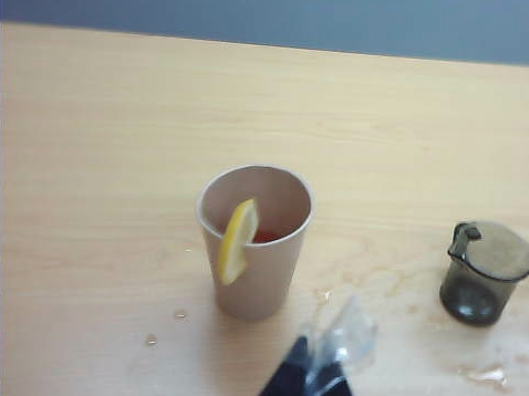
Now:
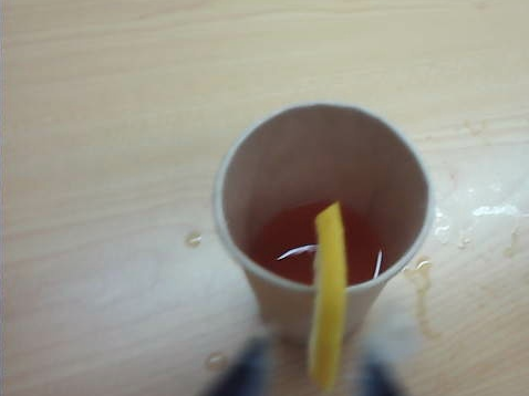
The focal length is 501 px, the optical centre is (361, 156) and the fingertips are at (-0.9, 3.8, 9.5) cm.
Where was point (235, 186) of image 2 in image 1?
[212, 200]
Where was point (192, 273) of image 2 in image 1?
[181, 267]
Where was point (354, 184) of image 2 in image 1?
[282, 214]
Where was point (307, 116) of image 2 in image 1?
[261, 172]
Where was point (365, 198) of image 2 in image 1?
[286, 222]
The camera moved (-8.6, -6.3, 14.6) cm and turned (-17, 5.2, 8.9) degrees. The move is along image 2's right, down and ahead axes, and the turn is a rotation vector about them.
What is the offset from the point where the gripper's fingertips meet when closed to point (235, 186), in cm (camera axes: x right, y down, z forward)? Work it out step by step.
Match in image 1: (212, 200)
Lens distortion: small
With the camera's turn undone = (212, 200) rotated by (17, -5.2, -8.9) degrees = (156, 77)
Disparity in y = 77 − 186 = -109 px
Pixels from centre = 77 − 156 = -79 px
Depth = (focal length × move down − pixels from centre × move ahead) / disparity = (501 × (-6.3) − (-79) × 14.6) / (-109) = (-3156.3 − (-1153.4)) / (-109) = -2002.9 / (-109) = 18.4 cm
Right of the camera = (x − centre x) × depth / focal length = (235 − 361) × 18.4 / 501 = -4.6 cm
Down from the camera = (y − centre y) × depth / focal length = (186 − 156) × 18.4 / 501 = 1.1 cm
From the fingertips = (right, down, depth) − fingertips = (-4.6, 1.1, 18.4) − (-0.9, 3.8, 9.5) = (-3.7, -2.7, 8.9) cm
Between the fingers? no
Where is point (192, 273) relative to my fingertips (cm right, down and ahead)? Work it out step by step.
Match in image 1: (181, 267)
Lens distortion: small
With the camera's turn undone = (181, 267) rotated by (17, -5.2, -8.9) degrees = (142, 148)
Disparity in y = 148 − 273 = -125 px
Pixels from centre = 148 − 156 = -8 px
Depth = (focal length × move down − pixels from centre × move ahead) / disparity = (501 × (-6.3) − (-8) × 14.6) / (-125) = (-3156.3 − (-116.8)) / (-125) = -3039.5 / (-125) = 24.3 cm
Right of the camera = (x − centre x) × depth / focal length = (192 − 361) × 24.3 / 501 = -8.2 cm
Down from the camera = (y − centre y) × depth / focal length = (273 − 156) × 24.3 / 501 = 5.7 cm
From the fingertips = (right, down, depth) − fingertips = (-8.2, 5.7, 24.3) − (-0.9, 3.8, 9.5) = (-7.3, 1.9, 14.8) cm
Between the fingers? no
